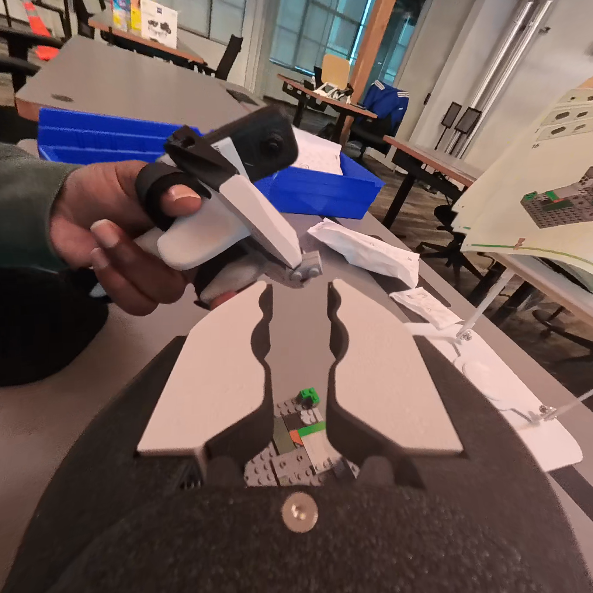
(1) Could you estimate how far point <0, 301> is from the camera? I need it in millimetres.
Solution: 268
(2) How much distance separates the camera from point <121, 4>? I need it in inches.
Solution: 85.7
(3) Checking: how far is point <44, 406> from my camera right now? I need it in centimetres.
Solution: 23.1
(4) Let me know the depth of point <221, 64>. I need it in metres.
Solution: 3.050
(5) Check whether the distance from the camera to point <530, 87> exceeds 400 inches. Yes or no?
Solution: No.
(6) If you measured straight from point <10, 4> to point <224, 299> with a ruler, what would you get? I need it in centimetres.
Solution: 687.9
